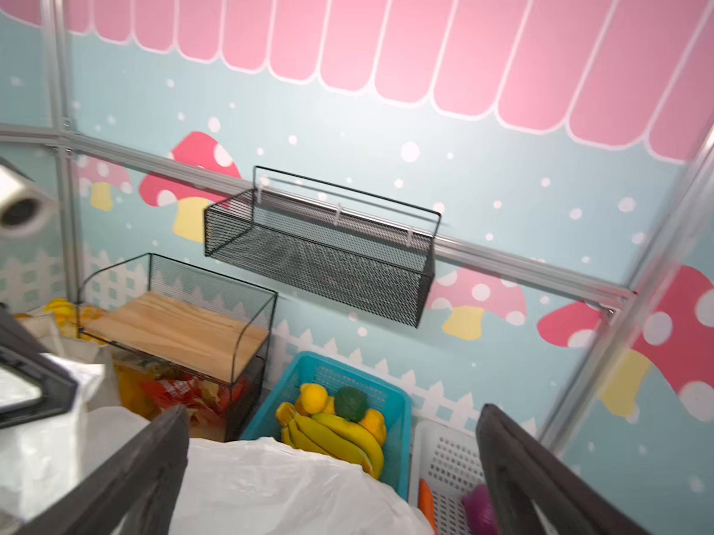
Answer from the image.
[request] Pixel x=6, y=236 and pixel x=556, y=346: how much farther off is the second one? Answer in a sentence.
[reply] Depth difference is 43.6 centimeters.
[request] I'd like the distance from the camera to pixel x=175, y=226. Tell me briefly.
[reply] Somewhere near 68.5 centimeters.
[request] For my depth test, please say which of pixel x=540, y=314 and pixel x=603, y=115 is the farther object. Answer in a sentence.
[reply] That's pixel x=540, y=314.
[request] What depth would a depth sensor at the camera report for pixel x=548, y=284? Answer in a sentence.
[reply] I'd estimate 52.8 centimeters.
